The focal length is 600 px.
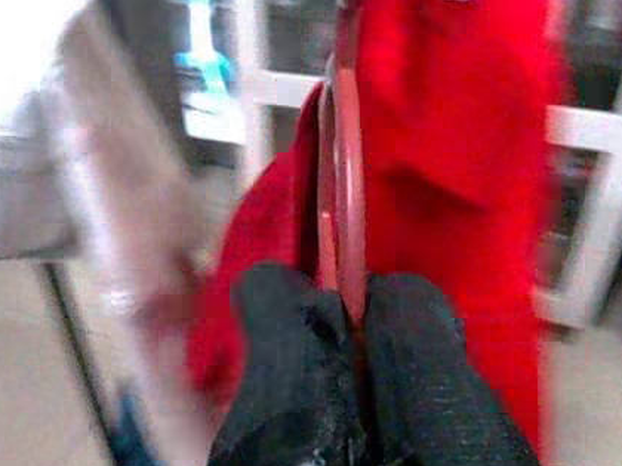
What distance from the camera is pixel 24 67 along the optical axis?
0.366m

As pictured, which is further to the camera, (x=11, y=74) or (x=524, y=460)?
(x=11, y=74)

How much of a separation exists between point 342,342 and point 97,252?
362 mm

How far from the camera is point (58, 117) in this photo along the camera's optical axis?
38.1 centimetres

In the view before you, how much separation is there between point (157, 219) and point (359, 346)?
0.394 metres

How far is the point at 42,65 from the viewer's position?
363mm

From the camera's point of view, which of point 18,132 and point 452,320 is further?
point 18,132

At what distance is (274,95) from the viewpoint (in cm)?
111.2

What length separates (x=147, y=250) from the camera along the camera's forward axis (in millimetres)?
423

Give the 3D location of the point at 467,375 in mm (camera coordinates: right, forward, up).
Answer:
(18, 70, -16)

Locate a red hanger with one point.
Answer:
(345, 144)

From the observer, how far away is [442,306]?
0.085m

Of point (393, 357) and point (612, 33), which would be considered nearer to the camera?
point (393, 357)

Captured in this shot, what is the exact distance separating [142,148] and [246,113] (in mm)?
716

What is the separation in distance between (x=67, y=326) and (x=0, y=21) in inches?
17.33

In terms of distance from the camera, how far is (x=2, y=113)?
388mm

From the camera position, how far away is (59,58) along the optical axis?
36.4 cm

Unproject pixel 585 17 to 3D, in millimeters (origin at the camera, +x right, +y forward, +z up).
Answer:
(441, 973, 349)
